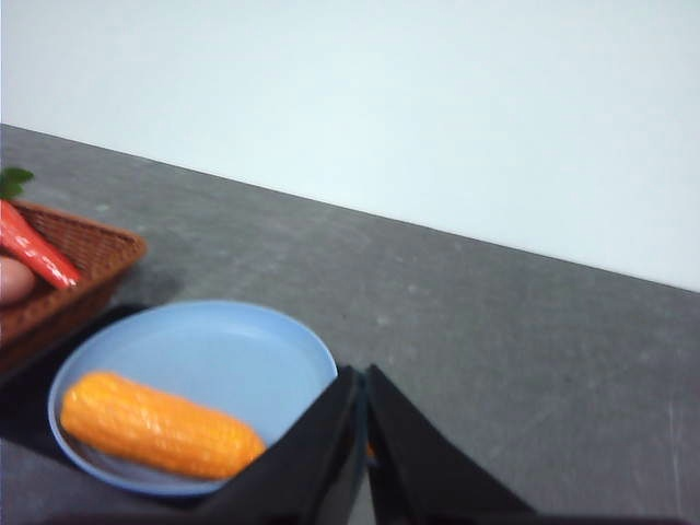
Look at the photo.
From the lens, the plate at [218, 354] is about 16.7 in away.
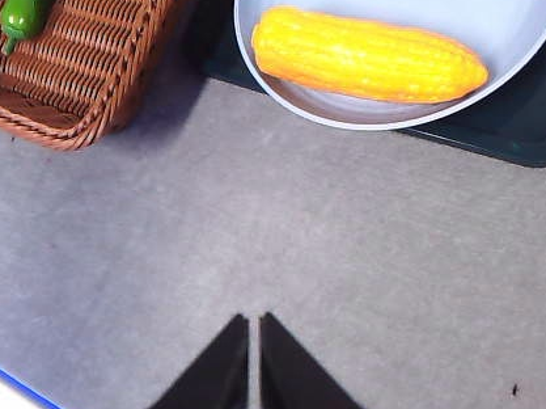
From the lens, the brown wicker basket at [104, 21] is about 17.6 in away.
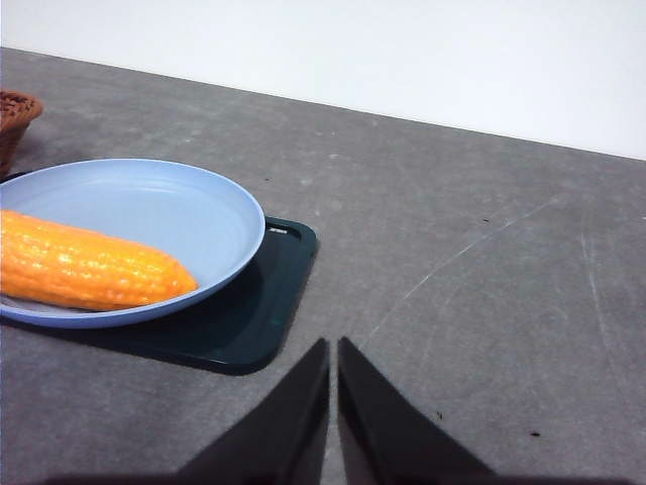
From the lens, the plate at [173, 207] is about 15.0 in away.
